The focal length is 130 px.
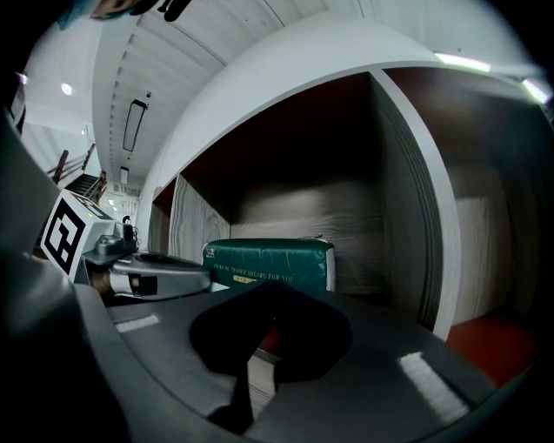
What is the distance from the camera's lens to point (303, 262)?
0.106m

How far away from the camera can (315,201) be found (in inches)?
8.01

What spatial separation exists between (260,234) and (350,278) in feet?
0.563

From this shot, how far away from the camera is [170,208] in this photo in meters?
0.417

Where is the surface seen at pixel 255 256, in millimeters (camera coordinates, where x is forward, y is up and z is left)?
(123, -33, 21)

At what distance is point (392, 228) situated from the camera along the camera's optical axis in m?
0.110

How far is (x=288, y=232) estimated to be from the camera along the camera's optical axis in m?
0.222

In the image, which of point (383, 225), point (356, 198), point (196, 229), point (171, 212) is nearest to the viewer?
point (383, 225)

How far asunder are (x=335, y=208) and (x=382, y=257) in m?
0.095

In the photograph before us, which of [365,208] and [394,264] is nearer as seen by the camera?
[394,264]

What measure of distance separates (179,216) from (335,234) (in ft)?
0.856

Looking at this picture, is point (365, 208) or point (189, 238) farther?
point (189, 238)

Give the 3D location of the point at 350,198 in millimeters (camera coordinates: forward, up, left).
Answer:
(175, 34, -108)

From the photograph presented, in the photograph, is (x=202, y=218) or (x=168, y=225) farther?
(x=168, y=225)

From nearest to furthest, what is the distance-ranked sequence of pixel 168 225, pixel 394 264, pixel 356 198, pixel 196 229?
pixel 394 264, pixel 356 198, pixel 196 229, pixel 168 225

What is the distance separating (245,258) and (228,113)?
0.588m

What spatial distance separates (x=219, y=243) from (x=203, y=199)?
14.8 cm

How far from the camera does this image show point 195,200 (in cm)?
23.0

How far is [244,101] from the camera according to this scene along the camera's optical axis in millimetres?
378

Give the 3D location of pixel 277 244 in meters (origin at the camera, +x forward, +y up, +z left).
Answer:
(0.119, -0.021, 0.000)

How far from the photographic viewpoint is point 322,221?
19.4 cm

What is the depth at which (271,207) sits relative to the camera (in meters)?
0.246

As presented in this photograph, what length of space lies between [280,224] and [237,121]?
0.169m
